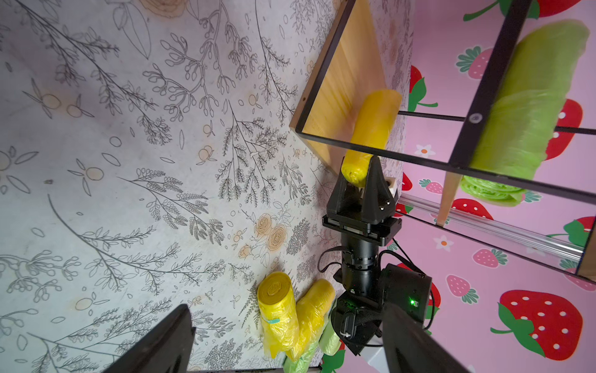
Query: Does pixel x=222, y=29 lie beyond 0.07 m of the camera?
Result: yes
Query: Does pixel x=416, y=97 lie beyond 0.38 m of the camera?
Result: yes
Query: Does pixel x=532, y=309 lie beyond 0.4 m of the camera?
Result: yes
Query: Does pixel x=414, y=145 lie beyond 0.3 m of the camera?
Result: yes
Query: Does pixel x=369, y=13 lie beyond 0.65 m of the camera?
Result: no
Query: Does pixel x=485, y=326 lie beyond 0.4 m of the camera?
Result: yes
